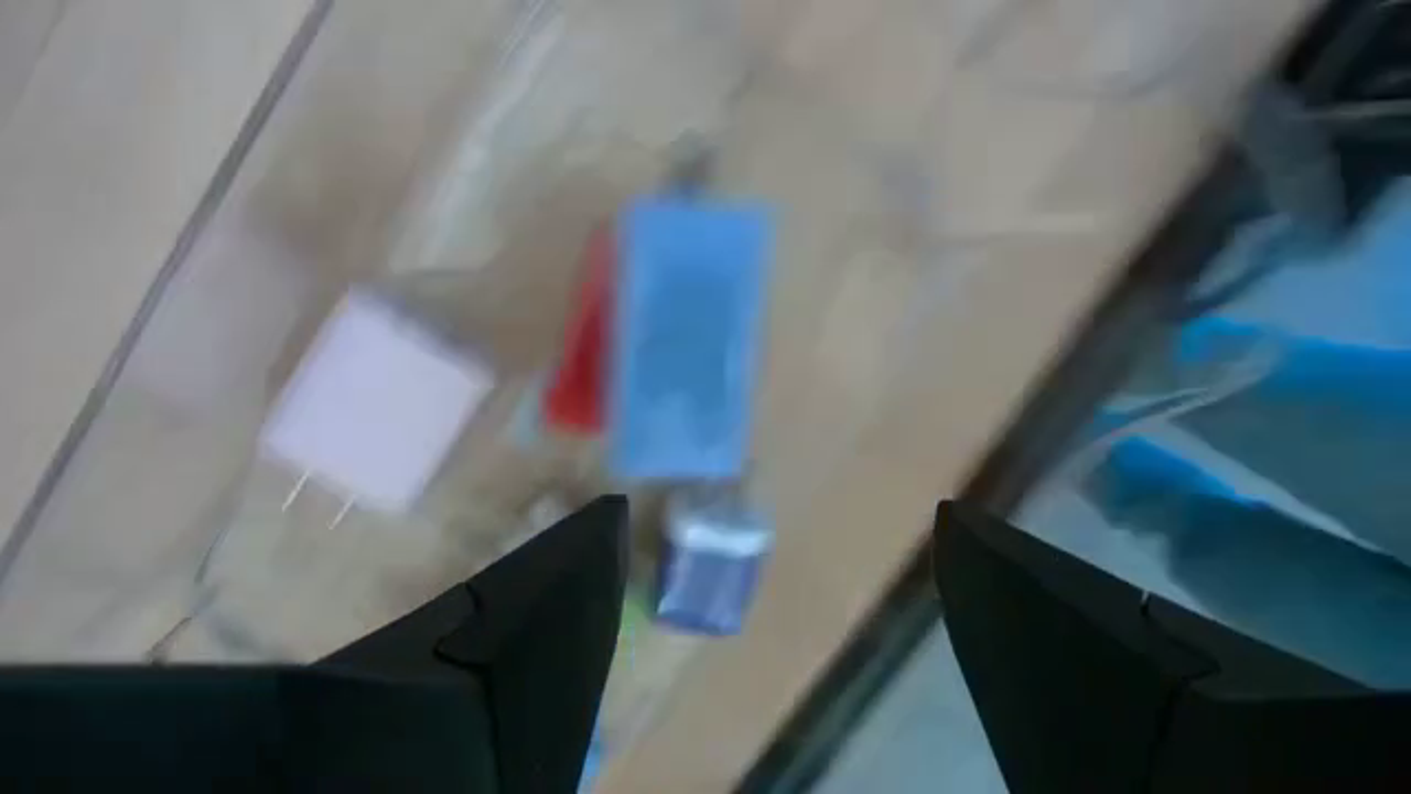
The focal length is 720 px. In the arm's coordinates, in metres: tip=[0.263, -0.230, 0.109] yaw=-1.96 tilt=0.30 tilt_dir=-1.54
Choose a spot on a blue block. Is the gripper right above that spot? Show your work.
Blue block: at (688, 334)
Going straight down, the gripper lands at: (710, 455)
Gap right in the picture: about -0.005 m
Gap up in the picture: about 0.025 m
Picture right, in the arm's axes = (cos(yaw), sin(yaw)) = (cos(-1.96), sin(-1.96)) = (-0.379, -0.925)
Picture up, in the arm's axes = (-sin(yaw), cos(yaw)) = (0.925, -0.379)
Move = gap right * picture right + gap up * picture up = -0.005 * (-0.379, -0.925) + 0.025 * (0.925, -0.379) = (0.025, -0.005) m
New position = tip + move = (0.263, -0.230) + (0.025, -0.005) = (0.288, -0.235) m
Length of the move = sqrt(0.025^2 + (-0.005)^2) = 0.025 m
Lined up (within 0.02 m)? 0.025 >= 0.02, so no
